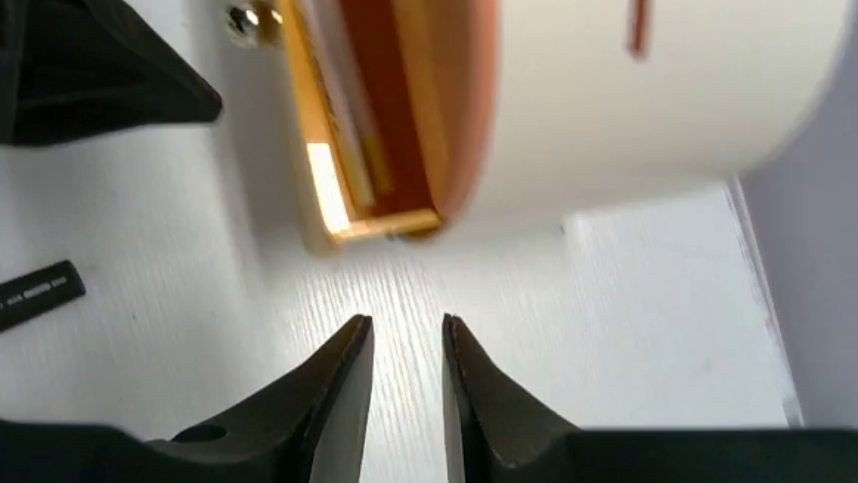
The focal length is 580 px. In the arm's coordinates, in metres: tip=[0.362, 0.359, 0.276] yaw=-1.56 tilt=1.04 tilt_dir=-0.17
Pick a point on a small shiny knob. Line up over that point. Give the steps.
Small shiny knob: at (251, 19)
Spot straight below the gripper: (311, 335)
Error right in the picture ≈ -0.044 m
Error up in the picture ≈ 0.139 m
Picture right, in the arm's axes = (cos(yaw), sin(yaw)) = (cos(-1.56), sin(-1.56)) = (0.011, -1.000)
Picture up, in the arm's axes = (-sin(yaw), cos(yaw)) = (1.000, 0.011)
Move = error right × picture right + error up × picture up = -0.044 × (0.011, -1.000) + 0.139 × (1.000, 0.011) = (0.139, 0.046) m
Goal = tip + move = (0.362, 0.359) + (0.139, 0.046) = (0.501, 0.405) m
Distance to move = √(0.139² + 0.046²) = 0.146 m
Lined up before moving (within 0.02 m)? 0.146 ≥ 0.02, so no
